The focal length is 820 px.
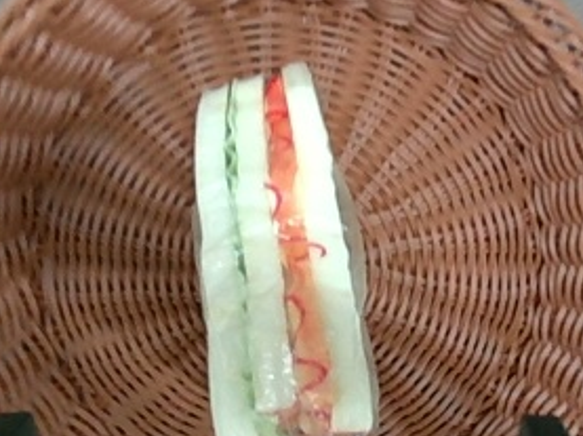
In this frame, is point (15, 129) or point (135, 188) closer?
point (15, 129)

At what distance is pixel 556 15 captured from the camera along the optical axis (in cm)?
29.2

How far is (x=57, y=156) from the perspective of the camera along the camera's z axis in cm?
35.1

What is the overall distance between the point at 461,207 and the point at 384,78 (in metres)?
0.064

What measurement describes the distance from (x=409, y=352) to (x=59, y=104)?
0.592 ft

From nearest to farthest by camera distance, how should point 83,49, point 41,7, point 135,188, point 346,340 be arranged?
point 346,340
point 41,7
point 83,49
point 135,188

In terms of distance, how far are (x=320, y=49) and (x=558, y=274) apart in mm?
139

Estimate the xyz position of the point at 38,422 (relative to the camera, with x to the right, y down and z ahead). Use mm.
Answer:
(-103, 83, 349)

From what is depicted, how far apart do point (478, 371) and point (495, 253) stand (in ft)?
0.173

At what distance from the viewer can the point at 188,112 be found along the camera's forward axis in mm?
344

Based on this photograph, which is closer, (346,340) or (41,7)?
(346,340)

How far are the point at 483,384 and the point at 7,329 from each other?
20.4 centimetres

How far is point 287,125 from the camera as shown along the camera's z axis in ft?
0.955

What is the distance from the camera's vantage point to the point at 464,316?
1.161 ft

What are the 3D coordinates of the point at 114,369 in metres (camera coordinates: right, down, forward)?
(-0.075, 0.065, 0.362)

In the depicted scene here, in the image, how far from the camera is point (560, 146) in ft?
1.057

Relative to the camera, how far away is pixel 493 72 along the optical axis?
0.328m

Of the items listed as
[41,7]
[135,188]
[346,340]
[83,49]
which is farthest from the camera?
[135,188]

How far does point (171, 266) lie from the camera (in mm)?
355

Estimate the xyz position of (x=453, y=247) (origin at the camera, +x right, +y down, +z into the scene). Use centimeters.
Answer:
(7.0, 1.2, 34.8)

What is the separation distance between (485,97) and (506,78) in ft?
0.060

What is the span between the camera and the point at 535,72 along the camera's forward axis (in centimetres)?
31.2

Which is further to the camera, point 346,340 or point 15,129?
point 15,129
